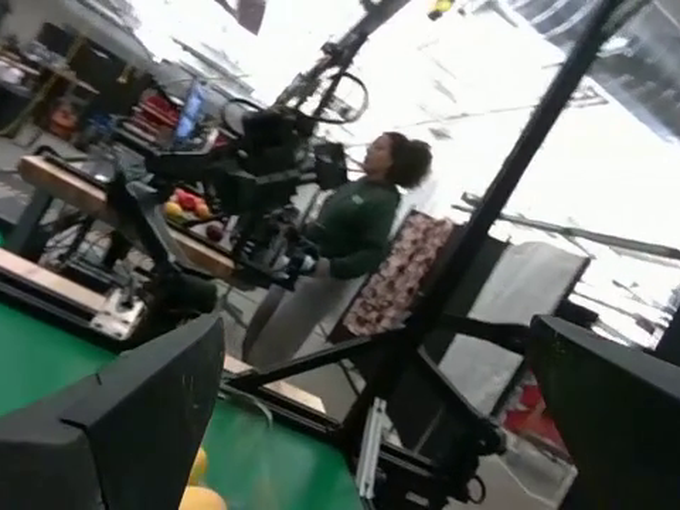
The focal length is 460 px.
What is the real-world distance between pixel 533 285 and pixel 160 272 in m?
2.65

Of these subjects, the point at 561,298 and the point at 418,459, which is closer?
the point at 418,459

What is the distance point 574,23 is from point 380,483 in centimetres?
252.4

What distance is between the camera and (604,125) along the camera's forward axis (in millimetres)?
3318

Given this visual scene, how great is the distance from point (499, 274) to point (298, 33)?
3.08 metres

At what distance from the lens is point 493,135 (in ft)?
14.55

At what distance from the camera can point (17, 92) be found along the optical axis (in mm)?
4679

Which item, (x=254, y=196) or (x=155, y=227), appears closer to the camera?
(x=254, y=196)

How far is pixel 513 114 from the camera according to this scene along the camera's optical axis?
405.8 centimetres

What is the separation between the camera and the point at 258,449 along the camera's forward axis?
0.63 metres

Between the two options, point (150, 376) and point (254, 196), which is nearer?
point (150, 376)

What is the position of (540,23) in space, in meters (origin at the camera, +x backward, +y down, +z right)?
(-2.452, -1.243, 1.075)

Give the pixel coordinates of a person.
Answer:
[359, 225]

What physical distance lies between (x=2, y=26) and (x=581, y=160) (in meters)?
5.59

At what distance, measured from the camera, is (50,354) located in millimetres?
566

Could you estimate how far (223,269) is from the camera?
67.34 inches

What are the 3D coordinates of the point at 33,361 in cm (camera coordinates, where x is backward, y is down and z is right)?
(-53.3, 12.6, -36.0)

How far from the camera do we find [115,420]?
63 mm
